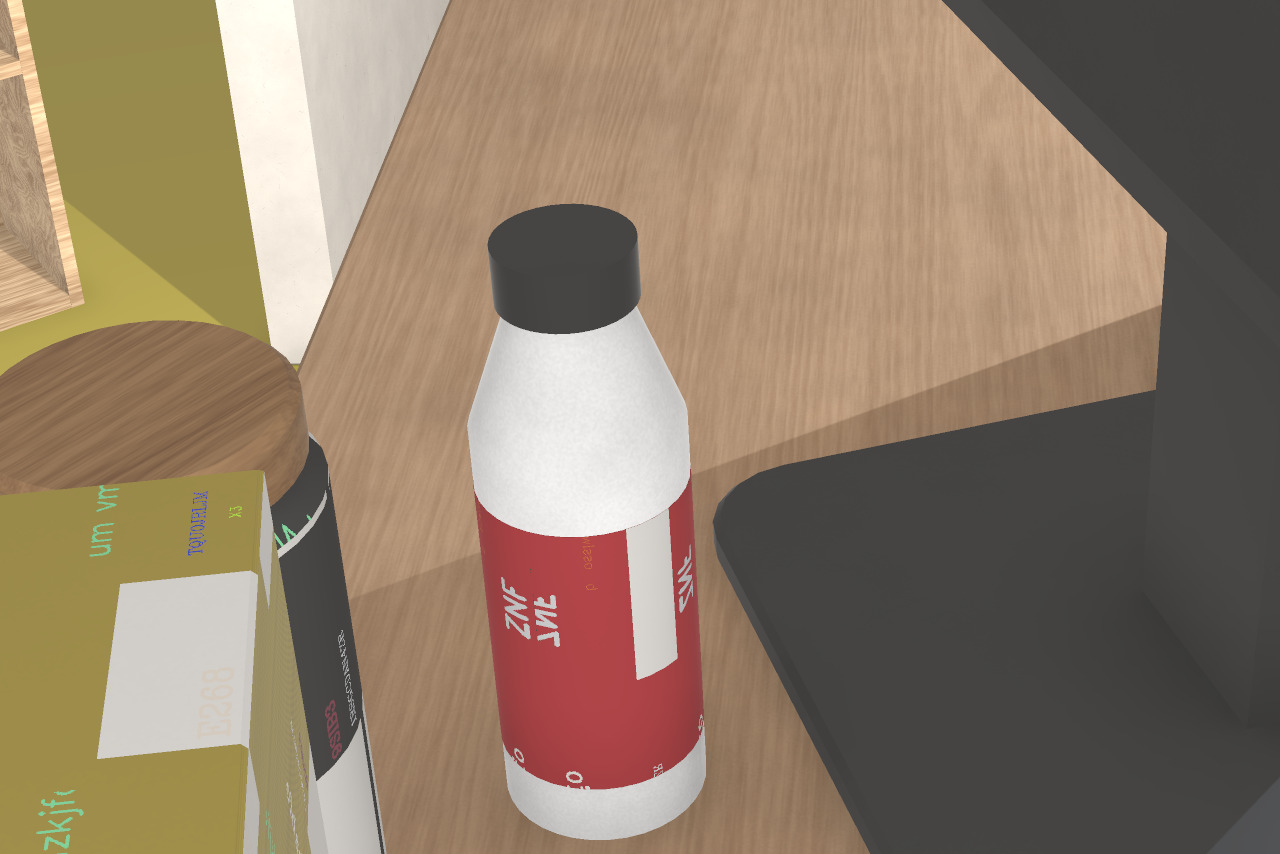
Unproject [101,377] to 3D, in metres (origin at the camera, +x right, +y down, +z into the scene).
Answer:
(-0.098, -0.009, 0.448)

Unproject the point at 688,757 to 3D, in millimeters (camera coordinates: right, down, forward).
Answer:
(11, 74, 546)

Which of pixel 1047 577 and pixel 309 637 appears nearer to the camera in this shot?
pixel 309 637

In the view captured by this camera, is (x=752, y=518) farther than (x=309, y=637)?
Yes

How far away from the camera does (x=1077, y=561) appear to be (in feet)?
1.99

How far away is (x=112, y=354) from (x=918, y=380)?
11.83 inches

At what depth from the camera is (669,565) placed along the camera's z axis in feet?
1.69

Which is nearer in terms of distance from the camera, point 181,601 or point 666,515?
point 181,601

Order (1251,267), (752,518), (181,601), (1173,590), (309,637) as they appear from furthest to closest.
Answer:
(752,518), (1173,590), (1251,267), (309,637), (181,601)

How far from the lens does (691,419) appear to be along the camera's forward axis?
27.04 inches

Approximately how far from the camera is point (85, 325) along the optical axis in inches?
98.48

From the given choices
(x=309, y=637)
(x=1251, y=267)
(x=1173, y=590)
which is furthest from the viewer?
(x=1173, y=590)

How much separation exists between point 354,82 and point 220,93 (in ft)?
1.86

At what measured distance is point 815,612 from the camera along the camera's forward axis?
23.39 inches

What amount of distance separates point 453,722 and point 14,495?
278 mm

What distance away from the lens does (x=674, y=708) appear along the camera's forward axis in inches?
21.04

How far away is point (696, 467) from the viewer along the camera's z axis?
2.187 feet

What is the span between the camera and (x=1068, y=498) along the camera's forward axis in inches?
24.72

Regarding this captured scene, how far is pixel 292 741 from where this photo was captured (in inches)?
12.54

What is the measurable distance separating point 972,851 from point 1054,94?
174 millimetres

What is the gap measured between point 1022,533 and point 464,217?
25.3 centimetres

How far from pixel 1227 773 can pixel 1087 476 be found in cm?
11.7

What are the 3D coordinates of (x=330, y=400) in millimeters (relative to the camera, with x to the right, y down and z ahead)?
(-89, -8, 706)
